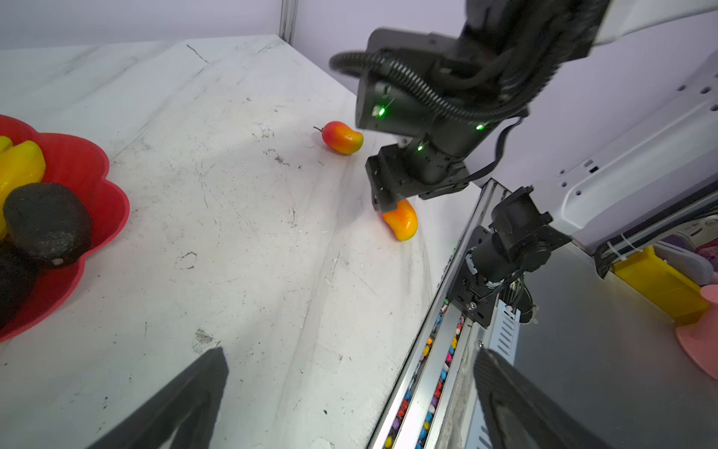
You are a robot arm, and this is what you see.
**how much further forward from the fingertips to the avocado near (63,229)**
roughly 0.131 m

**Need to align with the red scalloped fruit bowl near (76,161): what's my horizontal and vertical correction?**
0.296 m to the left, then 0.020 m up

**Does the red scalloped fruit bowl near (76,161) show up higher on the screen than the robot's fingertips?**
yes

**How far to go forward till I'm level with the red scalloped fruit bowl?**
roughly 0.212 m

